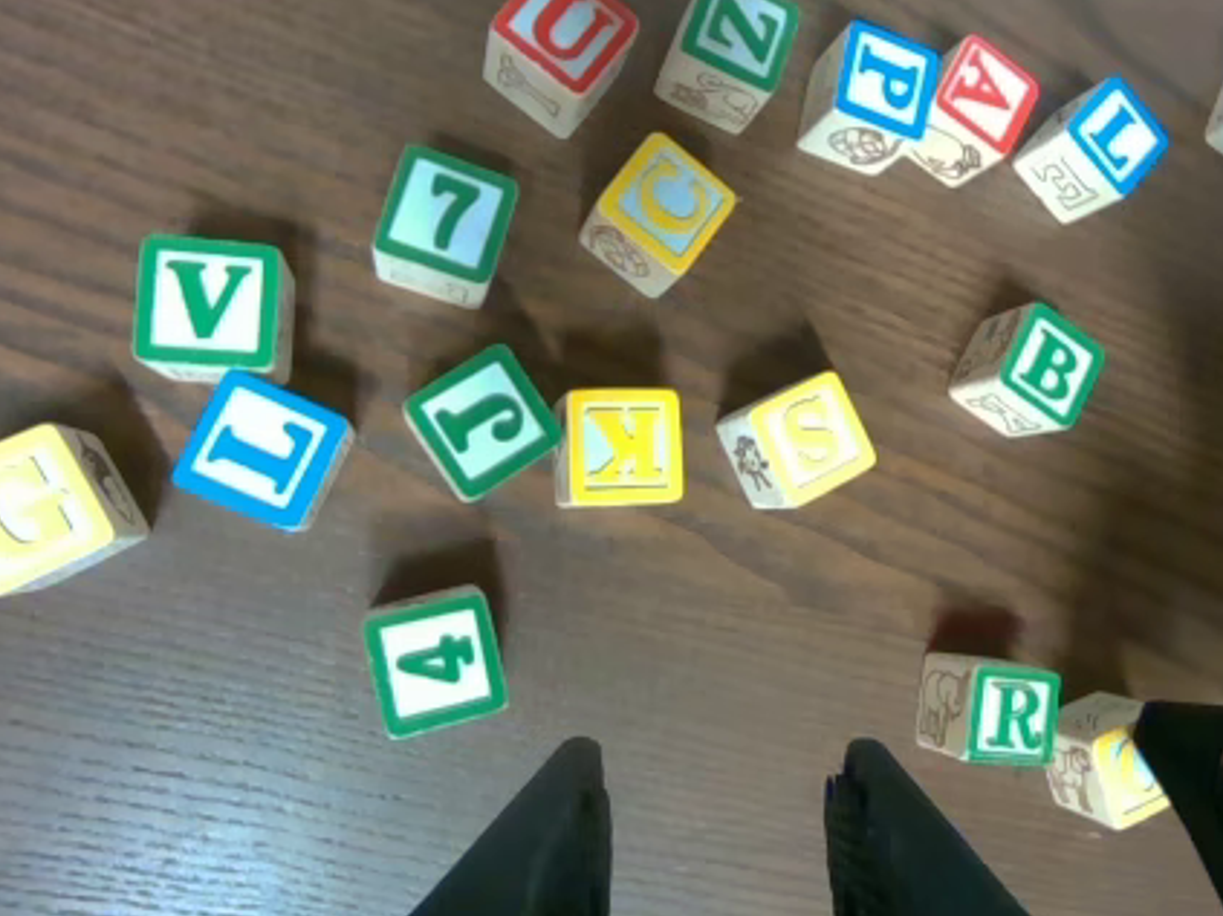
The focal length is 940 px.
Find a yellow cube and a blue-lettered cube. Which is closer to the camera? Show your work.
Yellow cube: at (799, 446), depth ≈ 26.3 cm
Blue-lettered cube: at (264, 449), depth ≈ 22.1 cm
Depths: 22.1 < 26.3
Closer to the camera: blue-lettered cube
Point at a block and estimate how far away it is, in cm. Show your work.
Location: (27, 504)
Opposite edges: (0, 443), (62, 579)
Span in pixels = sqrt((62 - 0)^2 + (579 - 443)^2) = 149 px
Physical span ≈ 3.3 cm
Depth = focal length * physical span / span in pixels = 940 * 3.3 / 149 = 20.8 cm
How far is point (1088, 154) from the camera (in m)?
0.30
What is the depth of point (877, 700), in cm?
29.7
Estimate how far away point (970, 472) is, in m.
0.31
